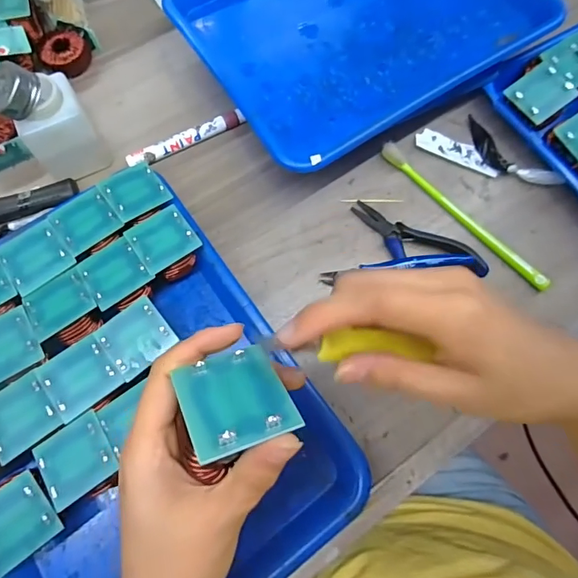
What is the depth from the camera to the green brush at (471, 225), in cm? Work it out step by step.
Opposite edges: (383, 146), (547, 289)
True size parallel to the image plane ≈ 20.0 cm
Size in pixels = √((547 - 383)² + (289 - 146)²) = 218 px
Focal length ≈ 440 px
Distance = focal length · true size / size in pixels = 440 · 20.0 / 218 = 40.4 cm
